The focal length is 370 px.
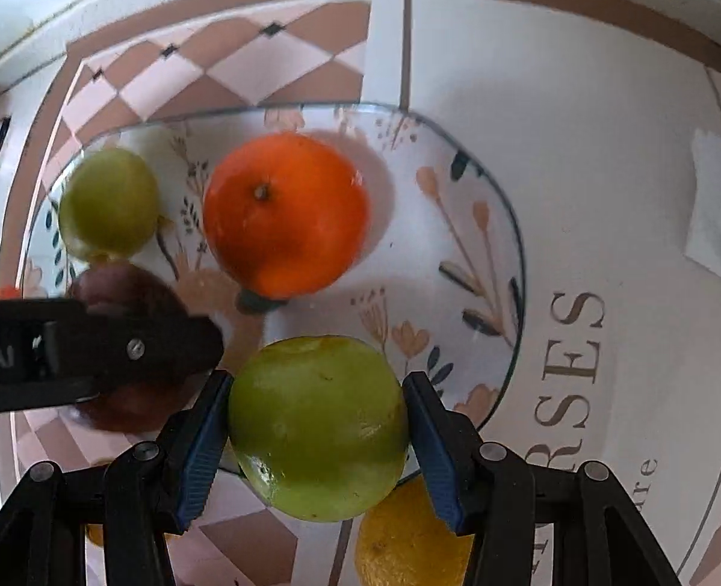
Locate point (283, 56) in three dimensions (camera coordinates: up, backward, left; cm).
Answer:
(13.6, -17.9, 4.1)

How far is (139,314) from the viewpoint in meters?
0.102

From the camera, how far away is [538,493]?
2.64 inches

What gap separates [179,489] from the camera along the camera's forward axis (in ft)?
0.202

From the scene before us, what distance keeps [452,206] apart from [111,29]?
1.086ft

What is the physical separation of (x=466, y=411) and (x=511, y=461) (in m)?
0.055

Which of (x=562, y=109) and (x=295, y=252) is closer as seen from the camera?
(x=295, y=252)

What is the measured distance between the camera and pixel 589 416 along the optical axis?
139 millimetres

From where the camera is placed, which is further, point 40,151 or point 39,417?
point 40,151

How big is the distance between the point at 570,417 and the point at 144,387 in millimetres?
170

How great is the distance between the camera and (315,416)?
88 mm

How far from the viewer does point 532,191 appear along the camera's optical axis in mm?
152

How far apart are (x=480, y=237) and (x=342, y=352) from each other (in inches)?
2.80

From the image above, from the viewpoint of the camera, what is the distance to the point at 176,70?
0.192 meters

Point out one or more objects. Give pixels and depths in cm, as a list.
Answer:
- green apple (318, 426): 8.7 cm
- bench (591, 146): 14.8 cm
- lemon (410, 555): 9.7 cm

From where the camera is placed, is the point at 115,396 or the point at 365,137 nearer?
the point at 115,396

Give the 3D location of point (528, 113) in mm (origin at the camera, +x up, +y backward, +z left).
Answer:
(87, -155, -85)

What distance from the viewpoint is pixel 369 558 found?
10.3cm
